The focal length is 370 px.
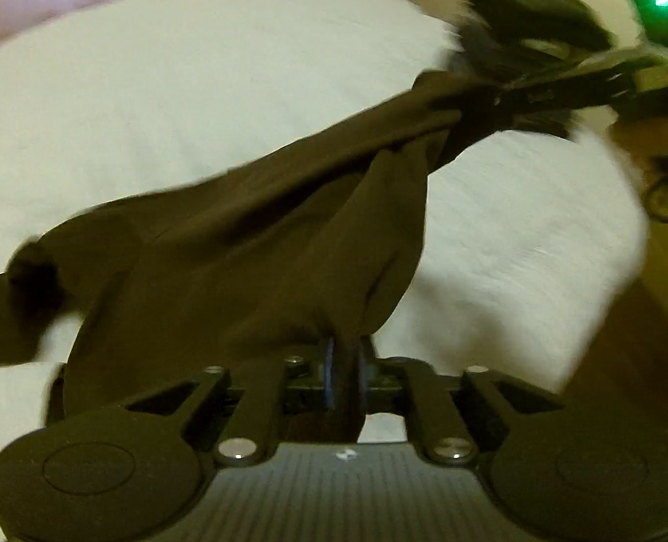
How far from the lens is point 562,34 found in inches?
23.37

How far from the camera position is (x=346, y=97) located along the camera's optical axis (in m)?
0.613

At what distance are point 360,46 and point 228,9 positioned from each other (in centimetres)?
40.0

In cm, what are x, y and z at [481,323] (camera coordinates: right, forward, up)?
(17.1, 40.5, -6.2)

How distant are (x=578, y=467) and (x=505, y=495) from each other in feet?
0.053

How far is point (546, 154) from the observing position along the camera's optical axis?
0.679m

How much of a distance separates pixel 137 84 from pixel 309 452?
706mm

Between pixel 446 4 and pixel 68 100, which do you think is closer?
pixel 68 100

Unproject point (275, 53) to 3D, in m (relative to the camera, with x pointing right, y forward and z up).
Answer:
(-0.128, 0.670, 0.451)

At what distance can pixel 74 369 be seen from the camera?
0.841ft

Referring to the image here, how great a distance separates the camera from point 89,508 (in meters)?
0.041

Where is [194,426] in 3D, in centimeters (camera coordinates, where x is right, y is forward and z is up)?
(-3.1, 7.2, -3.4)

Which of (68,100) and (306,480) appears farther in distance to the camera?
(68,100)

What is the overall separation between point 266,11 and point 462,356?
3.190 ft

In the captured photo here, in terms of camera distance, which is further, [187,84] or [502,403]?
[187,84]

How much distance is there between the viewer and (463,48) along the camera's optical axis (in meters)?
0.750

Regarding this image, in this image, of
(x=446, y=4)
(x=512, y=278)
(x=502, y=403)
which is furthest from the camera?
(x=446, y=4)

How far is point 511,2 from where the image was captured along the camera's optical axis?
59.0cm

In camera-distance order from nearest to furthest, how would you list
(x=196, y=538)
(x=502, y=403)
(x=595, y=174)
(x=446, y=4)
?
(x=196, y=538)
(x=502, y=403)
(x=595, y=174)
(x=446, y=4)

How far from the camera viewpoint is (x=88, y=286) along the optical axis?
1.014 feet

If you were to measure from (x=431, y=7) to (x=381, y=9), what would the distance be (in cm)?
114.8

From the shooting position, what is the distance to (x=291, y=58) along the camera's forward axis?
0.667 metres

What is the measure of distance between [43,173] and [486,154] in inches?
28.83
